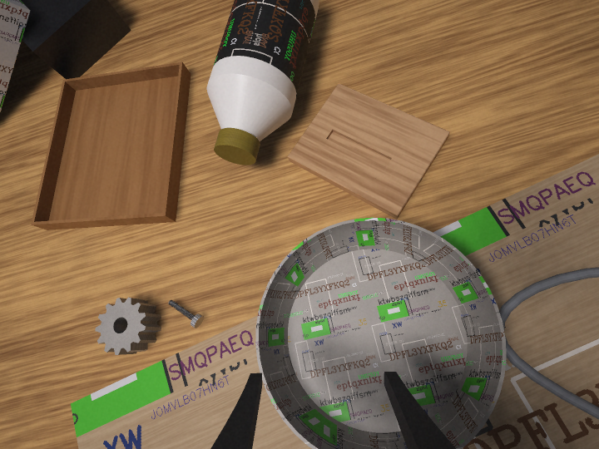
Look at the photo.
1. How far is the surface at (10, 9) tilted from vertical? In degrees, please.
0°.
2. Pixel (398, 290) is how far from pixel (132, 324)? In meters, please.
0.179 m.
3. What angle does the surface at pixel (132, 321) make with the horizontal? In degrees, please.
0°.
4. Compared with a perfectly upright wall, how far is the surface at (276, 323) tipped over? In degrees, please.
18°.
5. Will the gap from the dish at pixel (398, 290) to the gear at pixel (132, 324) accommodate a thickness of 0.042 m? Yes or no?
Yes.
